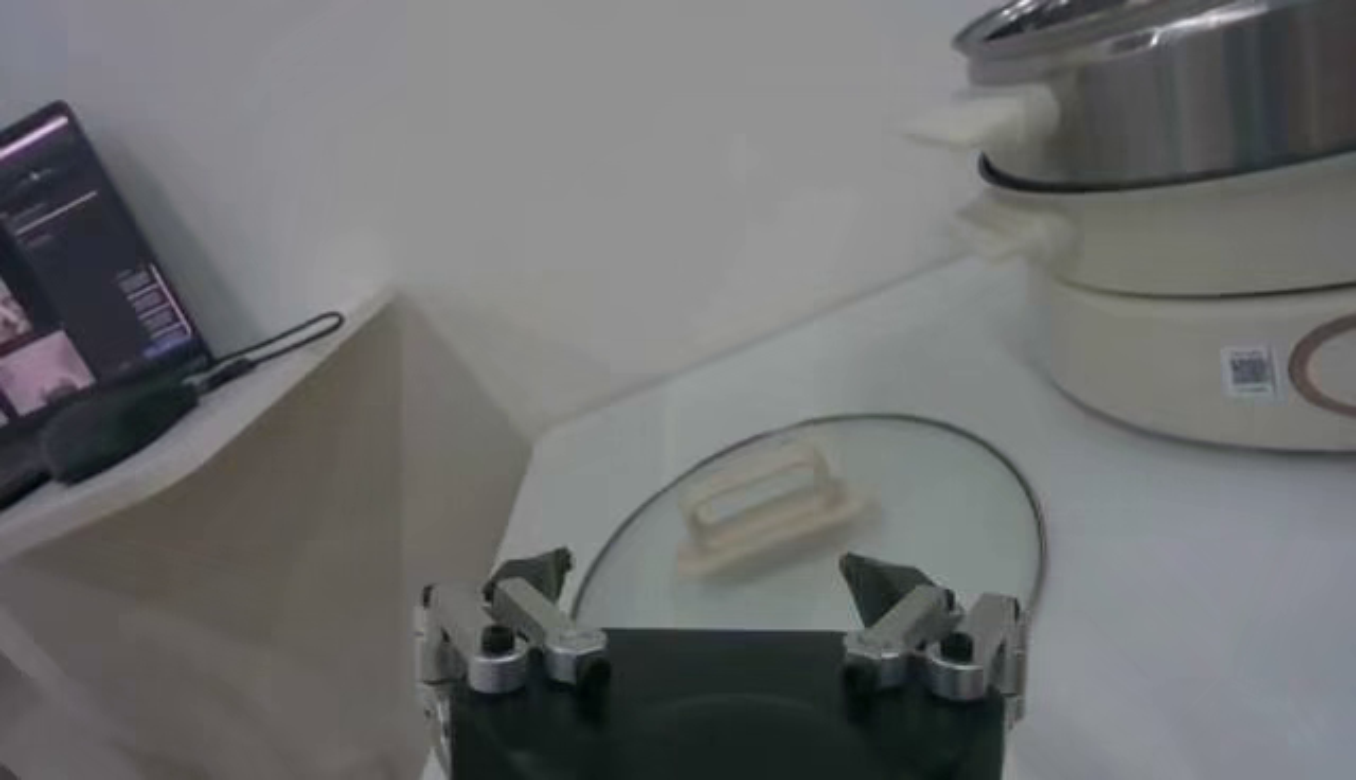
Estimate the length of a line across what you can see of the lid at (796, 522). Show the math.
True span ~ 27.0 cm
Endpoints: (626, 522), (1041, 522)
Span in pixels = 1041 - 626 = 415 px
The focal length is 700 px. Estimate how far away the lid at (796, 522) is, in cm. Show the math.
Depth = focal length * true span / span in pixels = 700 * 27.0 / 415 = 45.5 cm
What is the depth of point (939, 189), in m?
0.641
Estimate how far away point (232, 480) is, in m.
0.743
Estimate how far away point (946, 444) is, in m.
0.442
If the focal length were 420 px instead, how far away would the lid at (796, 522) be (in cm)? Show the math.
Depth = focal length * true span / span in pixels = 420 * 27.0 / 415 = 27.3 cm
